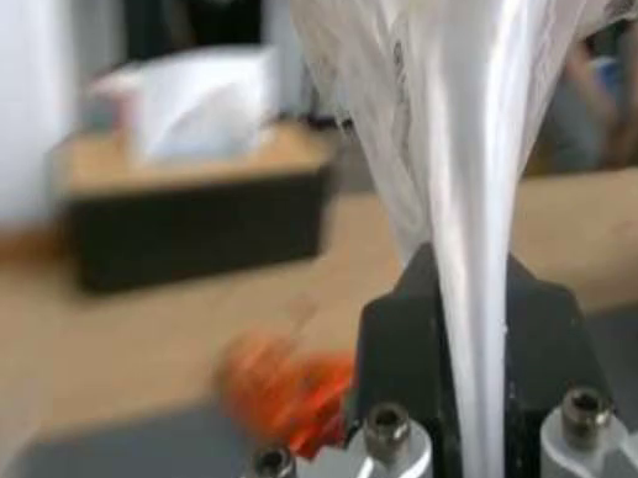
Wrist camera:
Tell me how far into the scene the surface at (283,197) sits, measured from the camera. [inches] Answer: Close to 22.0 inches.
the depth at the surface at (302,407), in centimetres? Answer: The camera is 43.5 centimetres from the surface at (302,407).
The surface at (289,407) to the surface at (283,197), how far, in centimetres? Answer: Approximately 17.1 centimetres.
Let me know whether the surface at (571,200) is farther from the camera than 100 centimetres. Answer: nope
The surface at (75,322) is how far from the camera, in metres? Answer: 0.539 metres or so.
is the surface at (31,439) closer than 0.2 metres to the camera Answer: nope
